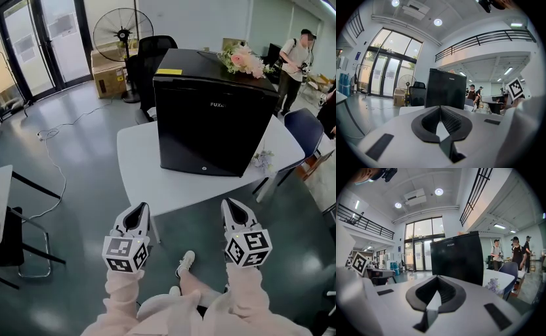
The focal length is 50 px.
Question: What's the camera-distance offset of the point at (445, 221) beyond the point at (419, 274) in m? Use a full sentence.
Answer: Compared with the point at (419, 274), the point at (445, 221) is farther from the lens by 0.58 m.

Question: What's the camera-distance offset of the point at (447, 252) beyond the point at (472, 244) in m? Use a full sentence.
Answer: Compared with the point at (472, 244), the point at (447, 252) is farther from the lens by 0.09 m.

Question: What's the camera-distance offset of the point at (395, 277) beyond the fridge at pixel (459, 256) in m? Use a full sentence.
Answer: Compared with the fridge at pixel (459, 256), the point at (395, 277) is farther from the lens by 1.93 m.

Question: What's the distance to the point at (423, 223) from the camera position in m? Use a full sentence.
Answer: The distance between the lens and the point at (423, 223) is 3.98 m.

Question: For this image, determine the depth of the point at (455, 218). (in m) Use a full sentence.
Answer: In camera coordinates, the point at (455, 218) has a depth of 3.48 m.

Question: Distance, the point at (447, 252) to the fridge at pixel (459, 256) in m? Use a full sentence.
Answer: The real-world distance between the point at (447, 252) and the fridge at pixel (459, 256) is approximately 0.09 m.

